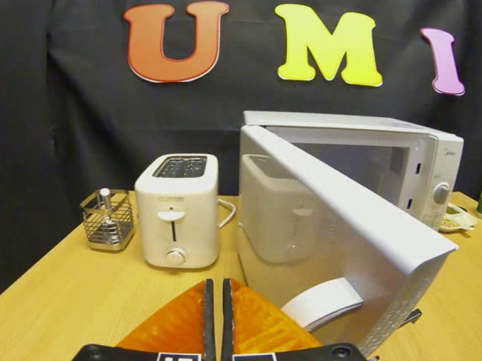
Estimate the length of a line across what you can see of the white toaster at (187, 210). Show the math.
Real span ≈ 11.3 cm
Opposite edges: (137, 212), (217, 210)
Span in pixels = √((217 − 137)² + (212 − 210)²) = 80 px
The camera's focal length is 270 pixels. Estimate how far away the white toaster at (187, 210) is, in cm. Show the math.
Depth = focal length × real span ÷ span in pixels = 270 × 11.3 ÷ 80 = 38.1 cm
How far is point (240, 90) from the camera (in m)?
0.714
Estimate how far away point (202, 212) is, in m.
0.367
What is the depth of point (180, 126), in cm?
72.5
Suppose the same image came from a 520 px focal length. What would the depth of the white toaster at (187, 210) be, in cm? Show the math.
Depth = focal length × real span ÷ span in pixels = 520 × 11.3 ÷ 80 = 73.5 cm
